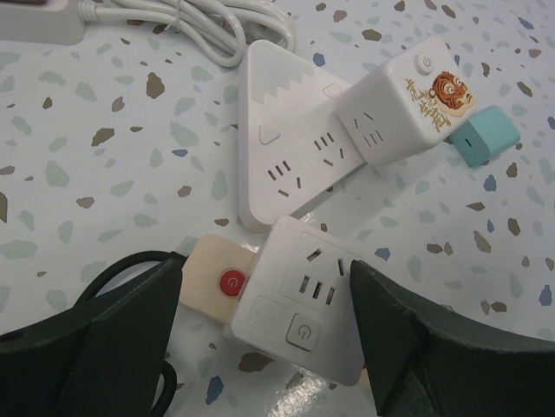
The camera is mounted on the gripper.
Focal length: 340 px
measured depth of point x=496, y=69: 14.1 inches
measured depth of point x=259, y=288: 5.7 inches
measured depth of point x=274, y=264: 5.9 inches
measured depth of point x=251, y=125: 8.9 inches
